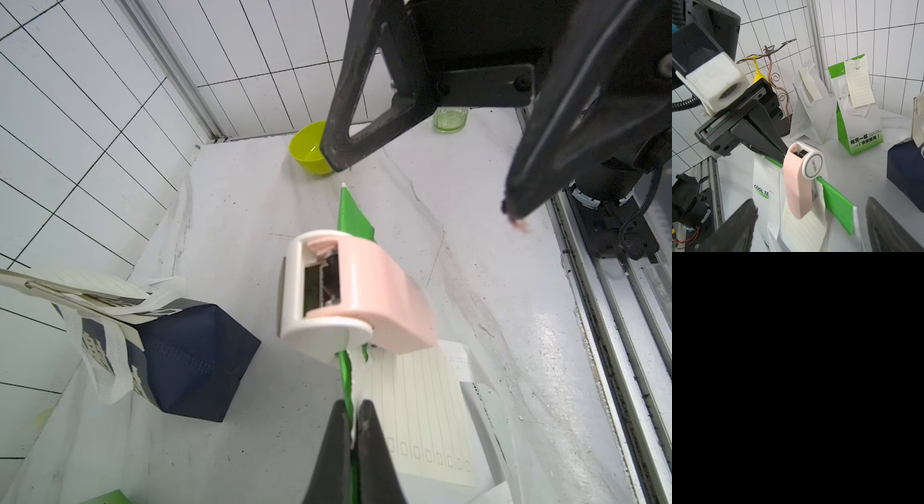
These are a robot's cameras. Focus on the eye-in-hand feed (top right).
### How deep is the stapler seen at column 798, row 185 relative to the fingertips, in the gripper's pointing direction? Give it in inches. Digits only.
1.1

### Align with the stapler seen at column 798, row 185: left or right?
left

